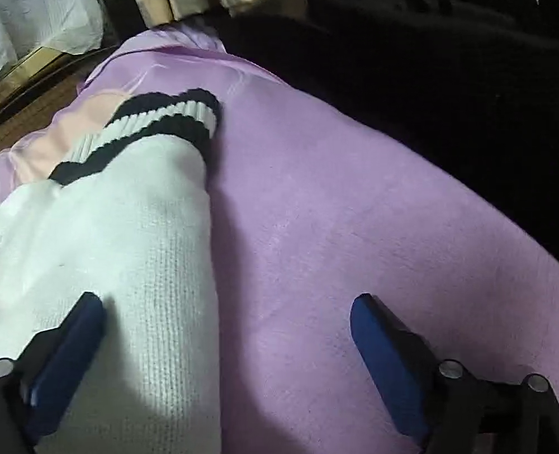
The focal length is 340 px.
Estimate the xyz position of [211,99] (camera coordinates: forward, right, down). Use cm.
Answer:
(23.0, -4.7, -9.1)

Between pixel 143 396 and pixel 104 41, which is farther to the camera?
pixel 104 41

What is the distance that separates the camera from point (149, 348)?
10.0cm

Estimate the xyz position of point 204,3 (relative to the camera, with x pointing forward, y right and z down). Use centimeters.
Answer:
(29.7, -7.1, -23.3)

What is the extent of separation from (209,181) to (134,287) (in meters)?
0.093

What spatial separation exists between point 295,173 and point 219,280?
7.1cm

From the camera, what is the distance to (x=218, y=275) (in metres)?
0.151

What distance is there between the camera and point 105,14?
0.527 m

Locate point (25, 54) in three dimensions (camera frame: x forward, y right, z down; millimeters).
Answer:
(466, -480, -333)

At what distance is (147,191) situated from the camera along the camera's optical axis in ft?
0.481

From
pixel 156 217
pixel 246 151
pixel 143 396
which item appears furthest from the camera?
pixel 246 151

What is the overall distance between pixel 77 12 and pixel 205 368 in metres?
0.701

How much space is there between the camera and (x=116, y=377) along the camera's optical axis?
9.1 cm

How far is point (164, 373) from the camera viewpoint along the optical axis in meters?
0.096

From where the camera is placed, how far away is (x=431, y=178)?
158 millimetres

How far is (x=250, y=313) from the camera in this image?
13.6cm

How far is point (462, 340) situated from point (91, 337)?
0.126m

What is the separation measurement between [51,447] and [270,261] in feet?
0.370

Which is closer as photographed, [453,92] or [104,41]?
[453,92]

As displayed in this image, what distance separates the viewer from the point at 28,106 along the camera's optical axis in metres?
0.505

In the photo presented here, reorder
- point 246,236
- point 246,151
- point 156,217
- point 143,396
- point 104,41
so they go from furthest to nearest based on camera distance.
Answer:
point 104,41
point 246,151
point 246,236
point 156,217
point 143,396

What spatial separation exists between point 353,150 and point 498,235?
3.57 inches

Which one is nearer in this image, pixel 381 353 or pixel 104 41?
pixel 381 353
